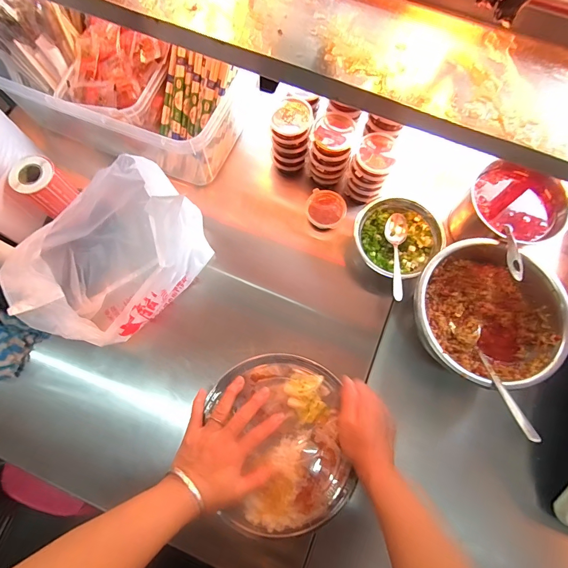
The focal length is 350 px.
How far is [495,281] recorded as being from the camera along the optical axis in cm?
50.6

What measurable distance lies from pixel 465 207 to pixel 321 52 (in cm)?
38.4

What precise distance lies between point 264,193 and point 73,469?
1.654 ft

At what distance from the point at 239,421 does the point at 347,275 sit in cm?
26.8

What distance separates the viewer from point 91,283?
1.723 feet

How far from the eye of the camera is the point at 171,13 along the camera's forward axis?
0.288 meters

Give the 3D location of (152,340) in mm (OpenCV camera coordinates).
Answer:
(-196, 84, 526)

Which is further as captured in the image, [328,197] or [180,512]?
[328,197]

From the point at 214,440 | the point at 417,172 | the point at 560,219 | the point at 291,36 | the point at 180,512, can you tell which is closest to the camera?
the point at 291,36

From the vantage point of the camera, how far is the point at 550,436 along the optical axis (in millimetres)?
520

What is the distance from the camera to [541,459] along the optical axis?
51.8 centimetres

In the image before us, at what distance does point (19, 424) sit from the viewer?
498 millimetres

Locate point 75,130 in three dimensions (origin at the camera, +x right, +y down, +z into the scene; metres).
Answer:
(-0.378, -0.278, 0.641)

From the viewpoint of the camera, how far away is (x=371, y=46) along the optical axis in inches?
11.08

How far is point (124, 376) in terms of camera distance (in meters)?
0.512

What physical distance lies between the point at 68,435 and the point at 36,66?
55.8 centimetres

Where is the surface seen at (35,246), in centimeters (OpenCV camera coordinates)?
(-28.6, -4.3, 40.7)

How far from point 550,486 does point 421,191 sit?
0.682 meters

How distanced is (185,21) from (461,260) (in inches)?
17.70

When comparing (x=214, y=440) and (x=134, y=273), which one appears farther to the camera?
(x=134, y=273)

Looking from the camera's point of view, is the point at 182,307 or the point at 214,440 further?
the point at 182,307

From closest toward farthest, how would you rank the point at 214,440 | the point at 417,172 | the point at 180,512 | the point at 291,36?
the point at 291,36, the point at 180,512, the point at 214,440, the point at 417,172

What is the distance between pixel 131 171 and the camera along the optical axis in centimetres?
48.2
